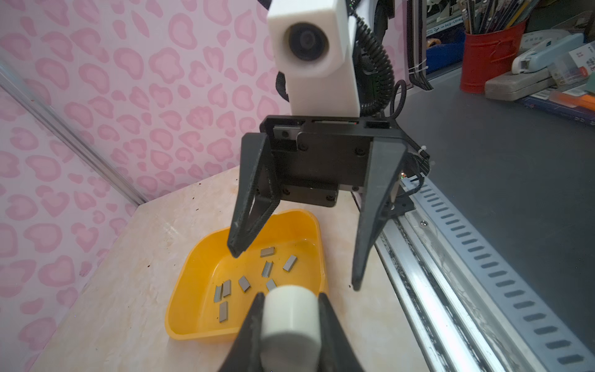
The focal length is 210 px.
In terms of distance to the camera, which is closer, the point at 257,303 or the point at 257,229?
the point at 257,303

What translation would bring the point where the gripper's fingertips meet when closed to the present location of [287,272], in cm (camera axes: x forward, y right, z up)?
(25.3, -0.3, -8.4)

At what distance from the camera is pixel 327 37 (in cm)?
9.1

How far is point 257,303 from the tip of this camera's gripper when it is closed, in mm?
16

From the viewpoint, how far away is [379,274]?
0.295 meters

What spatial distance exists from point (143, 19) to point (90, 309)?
65.2 centimetres

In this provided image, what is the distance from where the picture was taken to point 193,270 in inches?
14.60

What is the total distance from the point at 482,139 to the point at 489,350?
33.2 centimetres

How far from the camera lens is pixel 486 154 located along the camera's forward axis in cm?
35.9

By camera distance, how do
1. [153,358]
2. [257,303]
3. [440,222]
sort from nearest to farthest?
[257,303] → [440,222] → [153,358]

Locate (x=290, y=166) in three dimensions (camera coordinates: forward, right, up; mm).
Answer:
(174, 0, 15)

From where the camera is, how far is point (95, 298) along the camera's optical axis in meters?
0.489

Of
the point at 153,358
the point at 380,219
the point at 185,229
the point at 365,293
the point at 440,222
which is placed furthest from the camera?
the point at 185,229

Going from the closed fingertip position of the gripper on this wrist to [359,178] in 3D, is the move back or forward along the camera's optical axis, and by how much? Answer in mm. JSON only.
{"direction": "forward", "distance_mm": 65}

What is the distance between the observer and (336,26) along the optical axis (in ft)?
0.280

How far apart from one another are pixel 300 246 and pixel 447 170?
0.291 metres

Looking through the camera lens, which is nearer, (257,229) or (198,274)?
(257,229)

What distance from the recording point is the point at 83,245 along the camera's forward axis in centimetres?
59.3

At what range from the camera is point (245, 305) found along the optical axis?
0.334 metres

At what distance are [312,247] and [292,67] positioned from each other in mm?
304

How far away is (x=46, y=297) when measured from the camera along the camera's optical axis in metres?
0.494

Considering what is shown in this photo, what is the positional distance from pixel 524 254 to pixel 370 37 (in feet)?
0.994

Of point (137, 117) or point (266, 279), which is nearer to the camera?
point (266, 279)

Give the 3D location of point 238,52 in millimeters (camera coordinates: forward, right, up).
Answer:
(564, -138, 338)

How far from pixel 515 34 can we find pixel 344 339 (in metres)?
0.609

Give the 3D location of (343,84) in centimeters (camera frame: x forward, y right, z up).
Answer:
(12.7, 3.3, 5.8)

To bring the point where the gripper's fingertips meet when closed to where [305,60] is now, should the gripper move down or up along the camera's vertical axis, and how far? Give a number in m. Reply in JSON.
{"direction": "up", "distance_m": 0.109}
